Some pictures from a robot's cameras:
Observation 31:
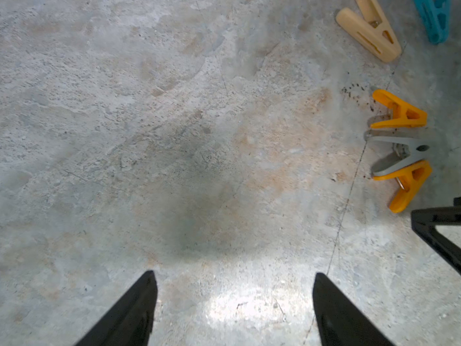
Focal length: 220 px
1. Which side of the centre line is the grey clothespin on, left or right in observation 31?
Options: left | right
right
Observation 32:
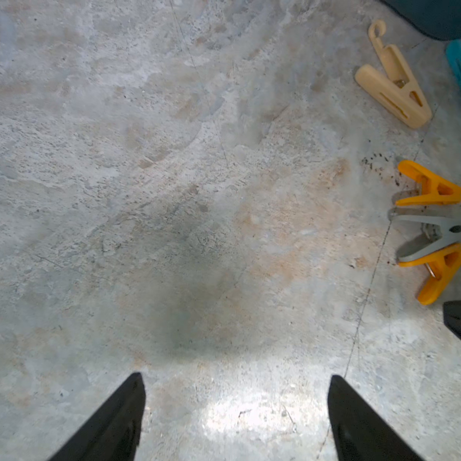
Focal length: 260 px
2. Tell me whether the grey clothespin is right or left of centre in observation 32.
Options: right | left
right
